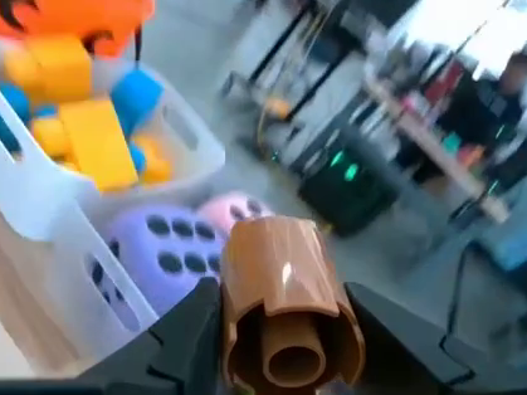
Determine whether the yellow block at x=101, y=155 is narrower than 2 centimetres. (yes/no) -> No
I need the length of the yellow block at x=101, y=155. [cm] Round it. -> 6
